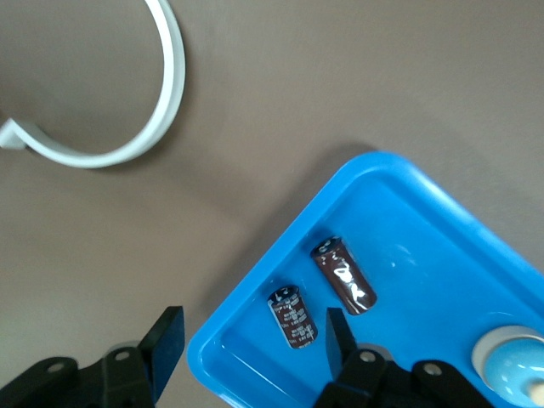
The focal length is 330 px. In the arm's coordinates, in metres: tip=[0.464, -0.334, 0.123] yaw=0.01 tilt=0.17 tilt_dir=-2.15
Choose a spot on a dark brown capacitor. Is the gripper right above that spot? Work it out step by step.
Dark brown capacitor: pixel (331, 255)
Spot straight below the gripper: (273, 258)
Gap right in the image ≈ 0.046 m
Gap up in the image ≈ 0.003 m
Image right, in the arm's axes = (cos(yaw), sin(yaw)) = (cos(0.01), sin(0.01)) = (1.000, 0.010)
Image up, in the arm's axes = (-sin(yaw), cos(yaw)) = (-0.010, 1.000)
Move = gap right · image right + gap up · image up = 0.046 · (1.000, 0.010) + 0.003 · (-0.010, 1.000) = (0.046, 0.003) m
Target = tip + move = (0.464, -0.334) + (0.046, 0.003) = (0.510, -0.331) m
Distance to move = √(0.046² + 0.003²) = 0.046 m
Lined up (within 0.02 m)? 0.046 ≥ 0.02, so no
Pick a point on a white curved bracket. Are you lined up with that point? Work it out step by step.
White curved bracket: pixel (18, 135)
Spot straight below the gripper: (273, 258)
Gap right in the image ≈ -0.205 m
Gap up in the image ≈ 0.099 m
Image right, in the arm's axes = (cos(yaw), sin(yaw)) = (cos(0.01), sin(0.01)) = (1.000, 0.010)
Image up, in the arm's axes = (-sin(yaw), cos(yaw)) = (-0.010, 1.000)
Move = gap right · image right + gap up · image up = -0.205 · (1.000, 0.010) + 0.099 · (-0.010, 1.000) = (-0.206, 0.097) m
Target = tip + move = (0.464, -0.334) + (-0.206, 0.097) = (0.258, -0.237) m
Distance to move = √((-0.206)² + 0.097²) = 0.228 m
Lined up (within 0.02 m)? 0.228 ≥ 0.02, so no
